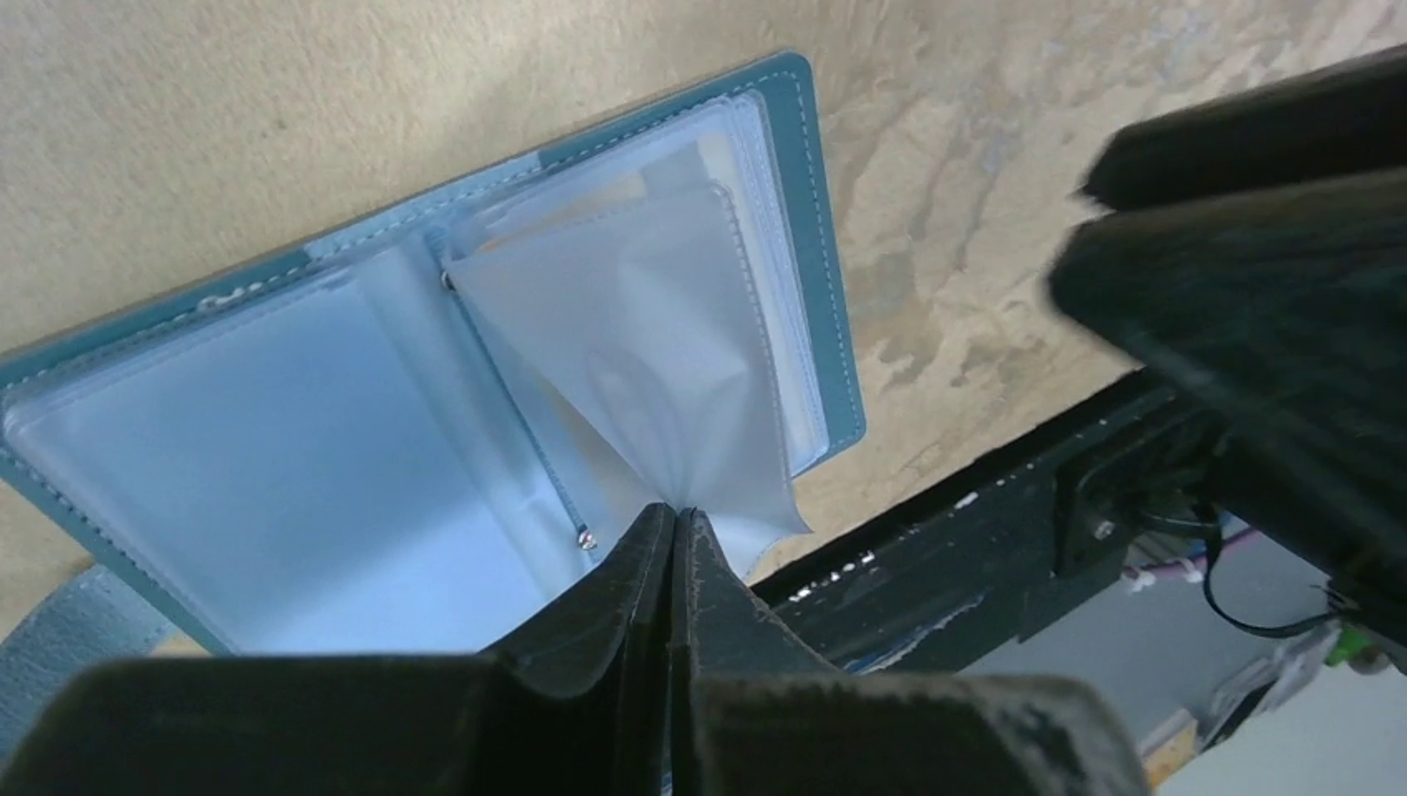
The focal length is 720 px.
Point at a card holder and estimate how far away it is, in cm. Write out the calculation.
Position in the image: (339, 443)
Endpoints: (114, 568), (839, 282)
Size in the image = √((839 − 114)² + (568 − 282)²) = 779 px
Real size ≈ 16.2 cm
Depth = focal length × real size ÷ size in the image = 720 × 16.2 ÷ 779 = 15.0 cm
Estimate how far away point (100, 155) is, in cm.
10.3
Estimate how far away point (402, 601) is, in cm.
16.2
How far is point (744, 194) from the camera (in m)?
0.152
